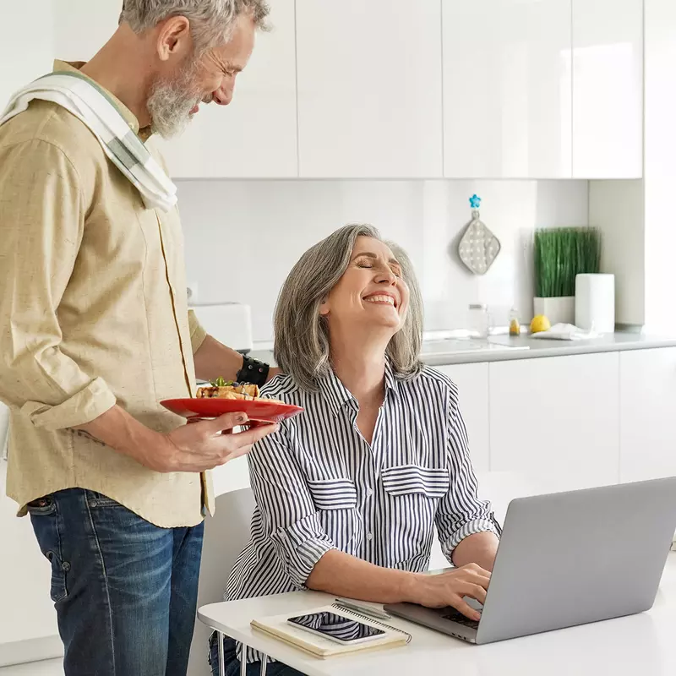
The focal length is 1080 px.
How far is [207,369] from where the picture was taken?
6.67 ft

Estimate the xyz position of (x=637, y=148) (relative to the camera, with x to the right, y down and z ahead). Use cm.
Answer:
(122, -77, 438)

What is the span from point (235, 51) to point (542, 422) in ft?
8.54

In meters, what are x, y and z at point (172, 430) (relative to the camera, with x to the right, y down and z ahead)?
(-0.24, 0.13, 1.53)

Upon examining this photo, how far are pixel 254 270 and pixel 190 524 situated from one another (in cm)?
248

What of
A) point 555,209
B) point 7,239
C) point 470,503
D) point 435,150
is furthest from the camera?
point 555,209

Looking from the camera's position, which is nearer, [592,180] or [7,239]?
[7,239]

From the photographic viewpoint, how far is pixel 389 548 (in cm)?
188

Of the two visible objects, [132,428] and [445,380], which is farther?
[445,380]

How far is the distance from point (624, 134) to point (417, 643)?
335cm

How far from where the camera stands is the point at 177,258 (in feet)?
5.51

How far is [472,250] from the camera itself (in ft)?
14.8

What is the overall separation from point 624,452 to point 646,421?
159 millimetres

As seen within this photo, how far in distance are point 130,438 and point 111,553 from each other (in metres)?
0.18

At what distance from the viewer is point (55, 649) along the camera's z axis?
11.0ft

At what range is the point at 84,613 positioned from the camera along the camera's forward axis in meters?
1.52

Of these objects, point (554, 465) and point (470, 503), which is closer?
point (470, 503)

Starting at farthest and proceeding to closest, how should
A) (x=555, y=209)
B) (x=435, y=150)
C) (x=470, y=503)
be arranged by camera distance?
(x=555, y=209), (x=435, y=150), (x=470, y=503)

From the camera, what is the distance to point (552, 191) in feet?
15.3

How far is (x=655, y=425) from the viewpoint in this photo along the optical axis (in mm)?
4305

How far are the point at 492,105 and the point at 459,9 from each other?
37cm

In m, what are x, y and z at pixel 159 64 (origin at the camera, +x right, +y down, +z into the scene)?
(-0.26, -0.40, 1.59)

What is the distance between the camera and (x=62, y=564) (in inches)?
59.5
